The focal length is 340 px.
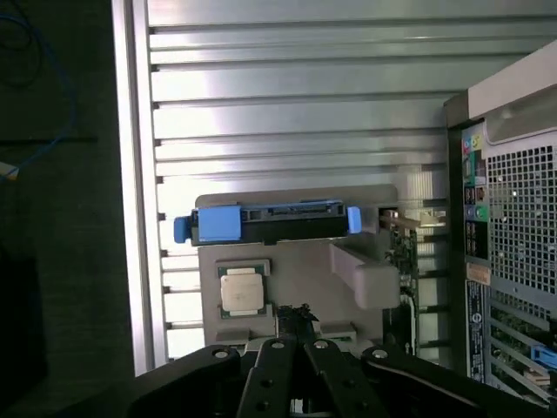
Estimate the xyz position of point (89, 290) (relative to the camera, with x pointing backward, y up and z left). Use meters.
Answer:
(-1.193, -0.272, 0.662)

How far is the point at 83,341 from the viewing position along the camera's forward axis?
1.200 meters

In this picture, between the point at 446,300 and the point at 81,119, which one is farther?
the point at 81,119

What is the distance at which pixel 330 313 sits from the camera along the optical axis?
37.3 cm

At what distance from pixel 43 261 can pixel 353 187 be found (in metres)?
1.231

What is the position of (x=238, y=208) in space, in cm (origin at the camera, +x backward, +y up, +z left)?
(-21.4, 0.3, 2.4)

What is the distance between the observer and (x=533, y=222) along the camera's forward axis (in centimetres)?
26.9

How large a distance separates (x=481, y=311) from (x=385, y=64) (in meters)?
0.287

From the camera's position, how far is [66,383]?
1.203 metres

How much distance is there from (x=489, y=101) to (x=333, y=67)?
0.157 m

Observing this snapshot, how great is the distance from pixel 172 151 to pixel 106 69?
3.374ft

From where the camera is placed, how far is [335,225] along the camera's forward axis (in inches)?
8.62

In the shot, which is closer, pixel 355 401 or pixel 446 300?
pixel 355 401

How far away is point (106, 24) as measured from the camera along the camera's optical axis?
1169mm

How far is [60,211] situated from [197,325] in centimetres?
105.7

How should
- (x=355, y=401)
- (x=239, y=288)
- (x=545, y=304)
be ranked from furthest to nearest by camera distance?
(x=239, y=288) > (x=545, y=304) > (x=355, y=401)

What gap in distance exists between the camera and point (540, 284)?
0.878 ft

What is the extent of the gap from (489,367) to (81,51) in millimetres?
1414

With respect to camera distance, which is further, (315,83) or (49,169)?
(49,169)

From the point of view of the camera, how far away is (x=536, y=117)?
263 millimetres

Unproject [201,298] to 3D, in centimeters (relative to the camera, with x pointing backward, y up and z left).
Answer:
(-36.7, -9.1, 8.2)

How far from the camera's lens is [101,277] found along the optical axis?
3.911 ft

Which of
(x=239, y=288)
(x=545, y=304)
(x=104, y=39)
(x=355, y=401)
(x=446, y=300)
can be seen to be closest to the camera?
(x=355, y=401)
